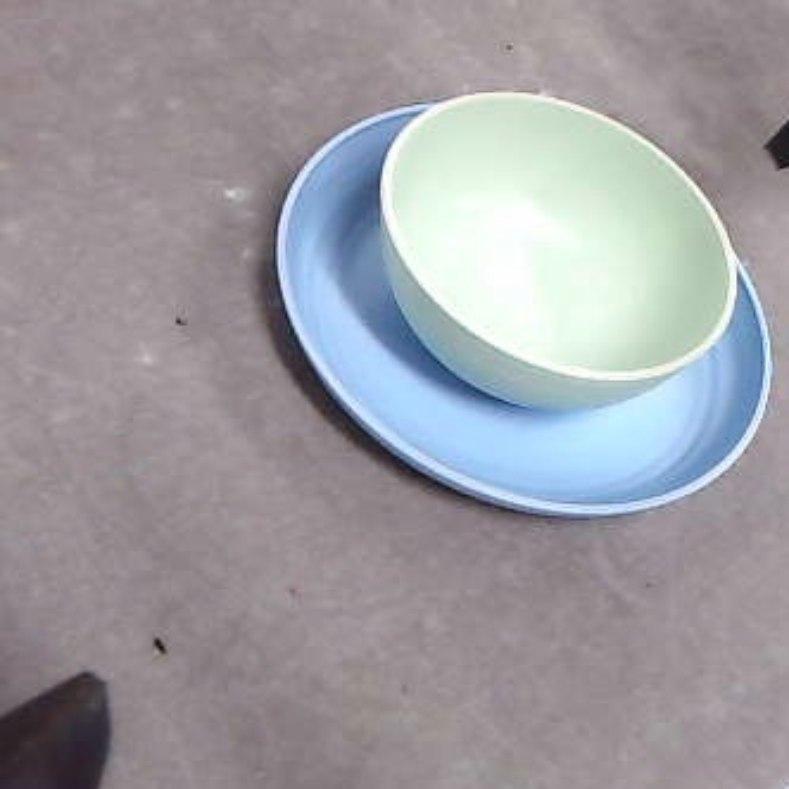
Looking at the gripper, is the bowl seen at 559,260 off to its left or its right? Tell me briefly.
Should be right.
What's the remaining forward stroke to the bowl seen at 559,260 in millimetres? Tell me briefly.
353 mm ahead.
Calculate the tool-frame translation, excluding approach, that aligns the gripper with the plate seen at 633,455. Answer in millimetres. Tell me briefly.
Shift 45 mm right and 78 mm down.
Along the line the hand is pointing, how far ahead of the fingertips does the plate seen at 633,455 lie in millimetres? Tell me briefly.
The plate seen at 633,455: 277 mm.
